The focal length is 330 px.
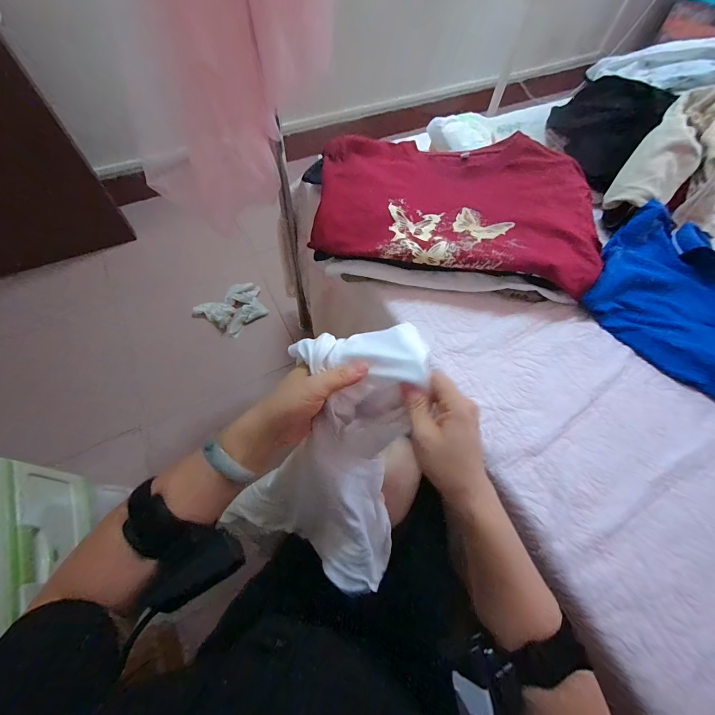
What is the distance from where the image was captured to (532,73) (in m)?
1.676

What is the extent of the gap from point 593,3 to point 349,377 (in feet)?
8.706

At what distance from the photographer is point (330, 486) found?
346 millimetres

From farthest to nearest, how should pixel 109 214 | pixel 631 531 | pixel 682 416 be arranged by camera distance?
pixel 109 214 → pixel 682 416 → pixel 631 531

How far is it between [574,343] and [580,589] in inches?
11.99

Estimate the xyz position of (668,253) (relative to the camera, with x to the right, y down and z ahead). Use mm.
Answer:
(504, -169, 538)

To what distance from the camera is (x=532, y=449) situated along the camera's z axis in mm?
405

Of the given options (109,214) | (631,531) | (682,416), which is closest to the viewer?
(631,531)

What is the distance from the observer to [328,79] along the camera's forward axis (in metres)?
1.474

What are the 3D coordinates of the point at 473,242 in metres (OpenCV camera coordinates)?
(0.166, -0.165, 0.476)

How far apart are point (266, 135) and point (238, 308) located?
0.705 metres

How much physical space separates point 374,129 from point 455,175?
4.185 ft

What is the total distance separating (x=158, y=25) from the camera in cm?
41.2

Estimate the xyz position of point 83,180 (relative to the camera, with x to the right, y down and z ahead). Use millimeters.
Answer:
(-917, -590, 1111)

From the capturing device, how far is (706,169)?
1.837 feet

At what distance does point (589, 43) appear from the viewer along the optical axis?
1864 mm

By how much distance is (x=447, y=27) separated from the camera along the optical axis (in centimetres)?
138.2

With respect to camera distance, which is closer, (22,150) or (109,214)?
(22,150)

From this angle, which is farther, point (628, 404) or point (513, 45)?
point (513, 45)

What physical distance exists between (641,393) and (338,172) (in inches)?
21.50

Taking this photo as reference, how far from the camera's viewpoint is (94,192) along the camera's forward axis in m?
1.170

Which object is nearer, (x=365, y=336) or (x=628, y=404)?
(x=365, y=336)

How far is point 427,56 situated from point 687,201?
140.1cm
